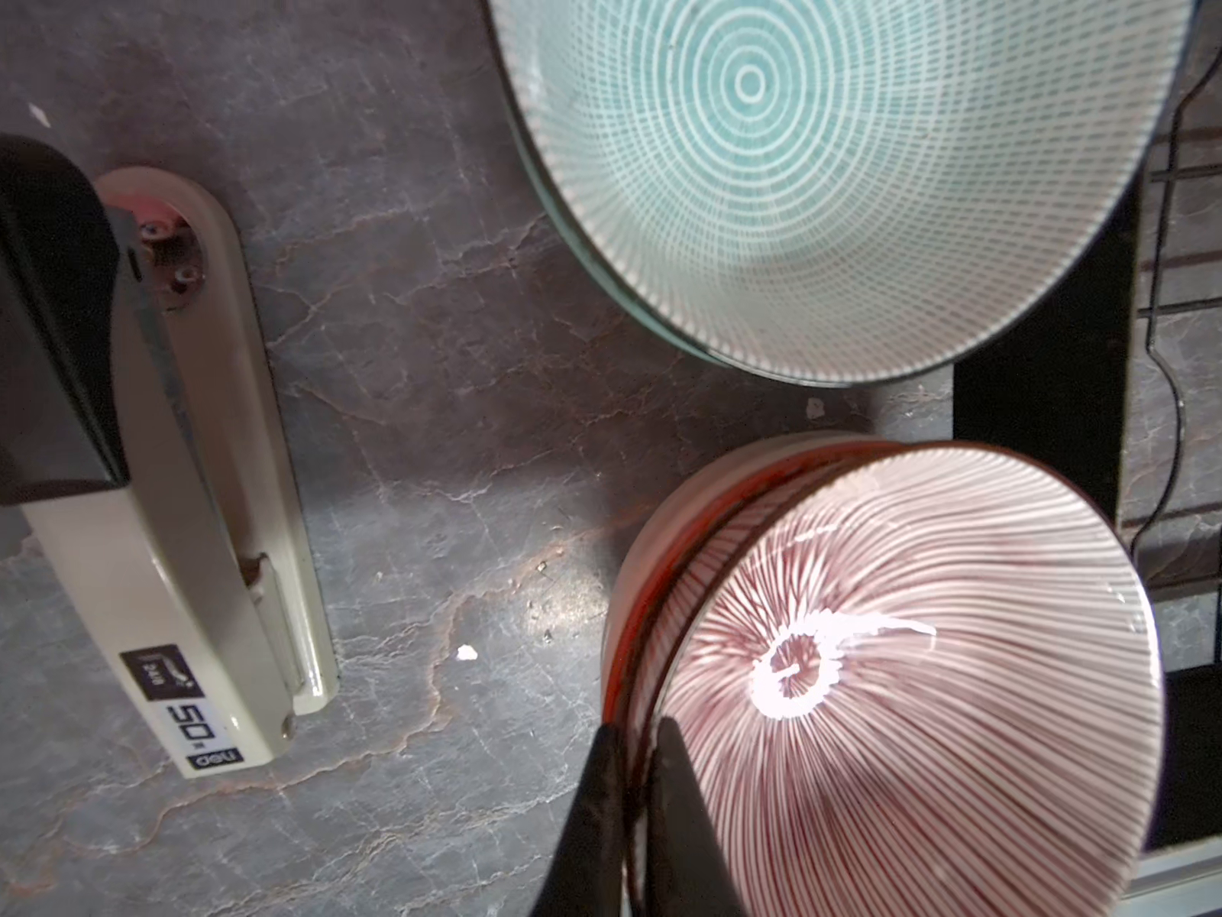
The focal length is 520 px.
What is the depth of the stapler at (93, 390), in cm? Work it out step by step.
Actual size ≈ 14.2 cm
Edges: (37, 142), (180, 772)
Size in the image = √((180 - 37)² + (772 - 142)²) = 646 px
Depth = focal length × actual size / size in the image = 520 × 14.2 / 646 = 11.4 cm
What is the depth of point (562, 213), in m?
0.073
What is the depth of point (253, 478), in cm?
15.1
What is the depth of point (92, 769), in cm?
16.9
